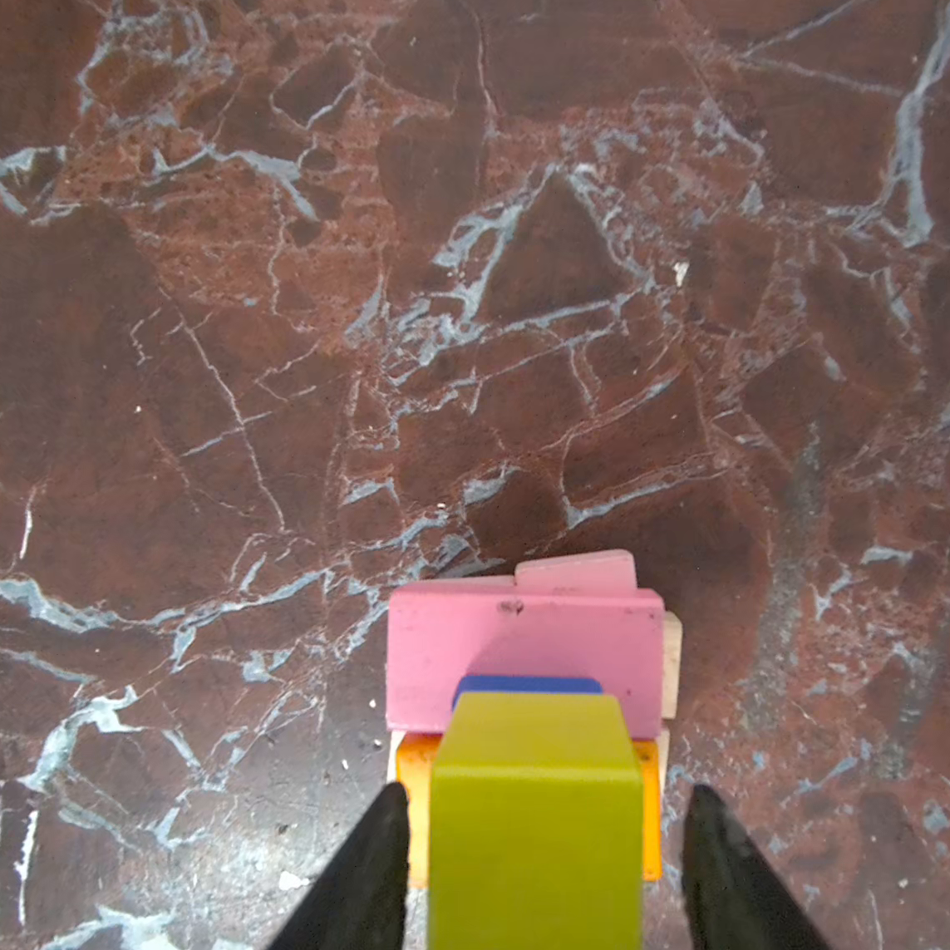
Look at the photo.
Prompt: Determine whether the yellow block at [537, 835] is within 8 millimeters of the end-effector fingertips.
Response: No.

